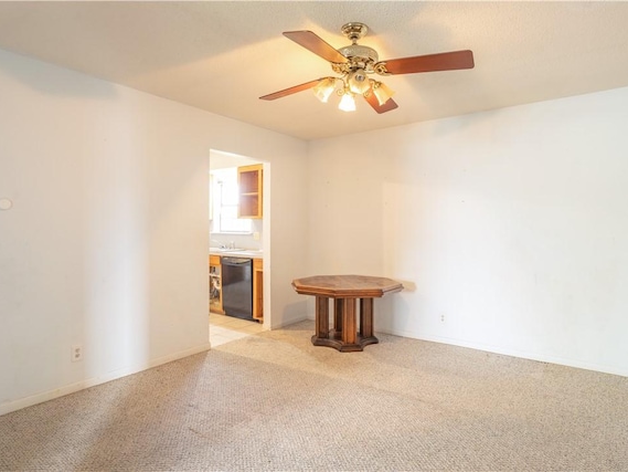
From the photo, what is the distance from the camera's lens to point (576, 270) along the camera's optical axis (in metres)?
3.24

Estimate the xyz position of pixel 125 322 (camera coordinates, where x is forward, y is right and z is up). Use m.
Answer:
(3.04, -1.50, -0.68)

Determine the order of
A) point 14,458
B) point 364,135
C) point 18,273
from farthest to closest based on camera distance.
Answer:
point 364,135, point 18,273, point 14,458

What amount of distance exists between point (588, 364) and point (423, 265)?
1.61 m

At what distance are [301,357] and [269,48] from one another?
8.27 feet

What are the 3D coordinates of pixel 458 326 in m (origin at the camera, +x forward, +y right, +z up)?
(3.83, 1.45, -0.91)

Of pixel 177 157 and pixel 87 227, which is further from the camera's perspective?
pixel 177 157

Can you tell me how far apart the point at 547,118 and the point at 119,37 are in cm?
338

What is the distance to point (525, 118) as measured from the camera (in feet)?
11.3

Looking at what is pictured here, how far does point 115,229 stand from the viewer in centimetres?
297

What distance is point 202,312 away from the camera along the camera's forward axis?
3.63m

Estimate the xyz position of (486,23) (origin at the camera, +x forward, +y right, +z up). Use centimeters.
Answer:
(208, 94, 115)

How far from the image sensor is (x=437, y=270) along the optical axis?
155 inches

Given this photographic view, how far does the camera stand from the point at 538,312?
341 cm

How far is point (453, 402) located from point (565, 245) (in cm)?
176

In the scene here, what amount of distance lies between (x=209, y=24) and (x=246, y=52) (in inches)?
13.9

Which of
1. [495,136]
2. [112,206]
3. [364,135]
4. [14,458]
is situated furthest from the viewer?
[364,135]

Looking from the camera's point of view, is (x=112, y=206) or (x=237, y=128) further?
(x=237, y=128)

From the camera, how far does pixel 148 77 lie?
2.84 meters

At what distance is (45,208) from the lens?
103 inches

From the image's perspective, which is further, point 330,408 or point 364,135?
point 364,135

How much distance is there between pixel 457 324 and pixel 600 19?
8.94 feet

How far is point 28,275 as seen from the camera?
252 cm
